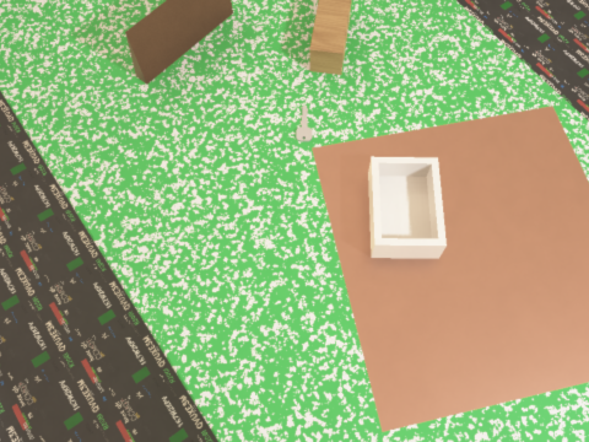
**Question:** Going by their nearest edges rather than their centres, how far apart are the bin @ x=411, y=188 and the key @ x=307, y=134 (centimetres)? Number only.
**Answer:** 8.0

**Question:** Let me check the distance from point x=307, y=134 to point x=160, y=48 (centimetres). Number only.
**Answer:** 20.5

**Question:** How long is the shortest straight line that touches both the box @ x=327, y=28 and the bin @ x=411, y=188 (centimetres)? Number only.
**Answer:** 14.5

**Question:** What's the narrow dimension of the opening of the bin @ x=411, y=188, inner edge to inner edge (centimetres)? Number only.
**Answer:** 5.9

